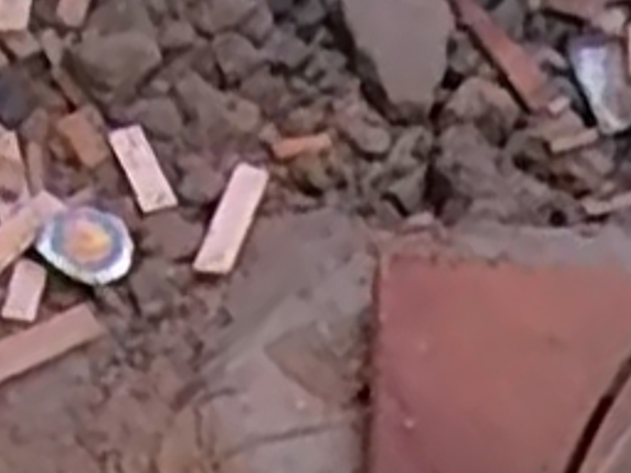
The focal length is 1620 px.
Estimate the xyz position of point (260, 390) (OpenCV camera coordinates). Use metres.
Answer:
(-0.022, 0.059, 0.631)

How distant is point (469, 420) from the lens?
598 millimetres

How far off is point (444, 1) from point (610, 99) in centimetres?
8.9

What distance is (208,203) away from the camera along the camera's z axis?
71.8 cm

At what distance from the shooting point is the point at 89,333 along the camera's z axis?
67.0 centimetres

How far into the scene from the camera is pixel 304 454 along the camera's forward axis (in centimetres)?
61.4

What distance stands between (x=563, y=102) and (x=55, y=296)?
0.866 ft

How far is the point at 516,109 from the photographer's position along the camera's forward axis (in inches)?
30.62

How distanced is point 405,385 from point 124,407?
118 millimetres

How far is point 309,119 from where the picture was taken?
75.2 cm

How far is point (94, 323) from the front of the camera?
26.41 inches

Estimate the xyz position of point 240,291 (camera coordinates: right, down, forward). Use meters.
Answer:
(-0.031, 0.023, 0.680)

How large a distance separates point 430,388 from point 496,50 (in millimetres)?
238

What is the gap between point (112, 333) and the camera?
671 millimetres

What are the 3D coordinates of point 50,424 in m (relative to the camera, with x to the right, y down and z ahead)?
(-0.105, 0.076, 0.645)

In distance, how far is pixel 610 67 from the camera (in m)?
0.794
